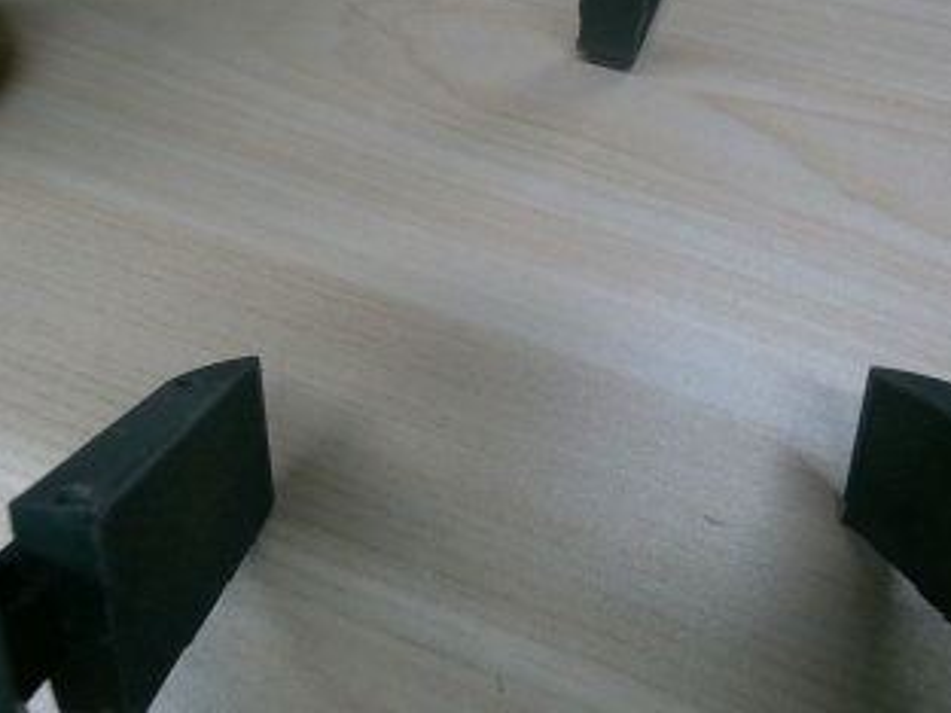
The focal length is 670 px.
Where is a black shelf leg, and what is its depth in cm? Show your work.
Position in the image: (620, 19)
Endpoints: (580, 25), (650, 25)
Size in pixels = 650 - 580 = 70 px
Real size: about 1.9 cm
Depth = focal length * real size / size in pixels = 670 * 1.9 / 70 = 18.2 cm
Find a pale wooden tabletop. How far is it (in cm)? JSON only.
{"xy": [507, 254], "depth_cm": 15.4}
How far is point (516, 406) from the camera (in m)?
0.138
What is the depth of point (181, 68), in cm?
18.6
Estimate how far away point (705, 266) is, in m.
0.154
